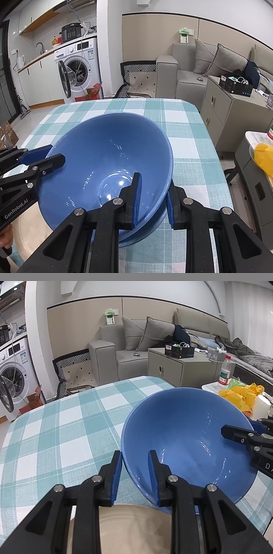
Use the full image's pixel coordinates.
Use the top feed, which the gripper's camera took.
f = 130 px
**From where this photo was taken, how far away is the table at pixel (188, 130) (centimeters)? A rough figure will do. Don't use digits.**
Thirty-six centimetres

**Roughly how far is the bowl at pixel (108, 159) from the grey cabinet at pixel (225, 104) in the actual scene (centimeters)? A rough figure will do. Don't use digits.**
Sixty-seven centimetres

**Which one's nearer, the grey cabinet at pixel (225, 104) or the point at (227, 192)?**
The point at (227, 192)

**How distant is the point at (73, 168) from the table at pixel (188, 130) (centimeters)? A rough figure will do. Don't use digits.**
Thirty-two centimetres

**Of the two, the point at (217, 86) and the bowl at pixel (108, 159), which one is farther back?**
The point at (217, 86)

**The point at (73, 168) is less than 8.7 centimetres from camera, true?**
No

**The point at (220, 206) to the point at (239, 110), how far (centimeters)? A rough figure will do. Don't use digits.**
Fifty-five centimetres

